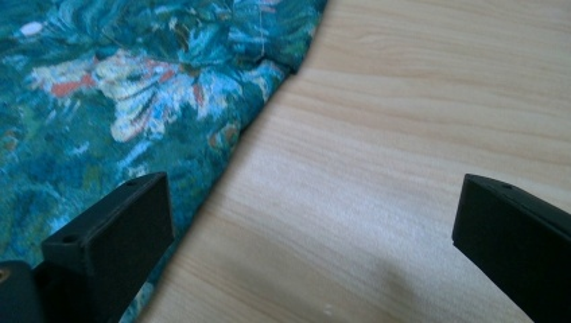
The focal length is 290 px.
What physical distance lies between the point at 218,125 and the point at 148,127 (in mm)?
41

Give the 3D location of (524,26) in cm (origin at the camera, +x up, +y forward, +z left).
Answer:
(8.7, 18.8, -15.5)

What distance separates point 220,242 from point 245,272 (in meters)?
0.017

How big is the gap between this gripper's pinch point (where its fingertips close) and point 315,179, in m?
0.027

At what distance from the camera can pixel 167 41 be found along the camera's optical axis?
18.5 centimetres

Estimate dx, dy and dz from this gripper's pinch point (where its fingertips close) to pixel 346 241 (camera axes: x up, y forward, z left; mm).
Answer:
(-27, 10, -17)

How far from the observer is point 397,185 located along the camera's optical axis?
135mm

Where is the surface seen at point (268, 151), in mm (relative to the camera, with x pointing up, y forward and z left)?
(5, 147, 8)

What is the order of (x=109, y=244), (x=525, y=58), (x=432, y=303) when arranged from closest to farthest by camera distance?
(x=109, y=244) → (x=432, y=303) → (x=525, y=58)

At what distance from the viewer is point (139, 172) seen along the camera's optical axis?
140mm

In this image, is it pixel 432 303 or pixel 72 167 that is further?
pixel 72 167

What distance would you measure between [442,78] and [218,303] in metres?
0.165

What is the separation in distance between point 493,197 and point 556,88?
0.139 metres

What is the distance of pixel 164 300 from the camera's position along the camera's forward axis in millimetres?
114

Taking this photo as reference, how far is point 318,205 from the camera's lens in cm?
13.2

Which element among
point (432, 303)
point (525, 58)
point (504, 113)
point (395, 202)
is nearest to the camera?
point (432, 303)

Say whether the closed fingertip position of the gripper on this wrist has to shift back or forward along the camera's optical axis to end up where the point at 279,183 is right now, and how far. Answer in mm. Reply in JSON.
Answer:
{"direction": "forward", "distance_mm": 26}

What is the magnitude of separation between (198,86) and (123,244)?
10.8cm

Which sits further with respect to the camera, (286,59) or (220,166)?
(286,59)

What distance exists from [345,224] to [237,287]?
52mm

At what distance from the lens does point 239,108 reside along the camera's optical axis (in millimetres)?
143

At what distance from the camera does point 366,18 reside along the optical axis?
199 mm

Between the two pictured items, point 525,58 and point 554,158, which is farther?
point 525,58

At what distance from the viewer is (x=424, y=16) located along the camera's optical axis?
0.198m

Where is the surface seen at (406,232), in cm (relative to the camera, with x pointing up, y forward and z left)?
(-3.0, 12.4, -5.1)

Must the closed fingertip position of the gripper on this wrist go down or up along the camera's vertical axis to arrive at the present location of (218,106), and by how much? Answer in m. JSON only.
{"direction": "up", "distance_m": 0.033}

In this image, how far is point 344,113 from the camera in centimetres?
15.7
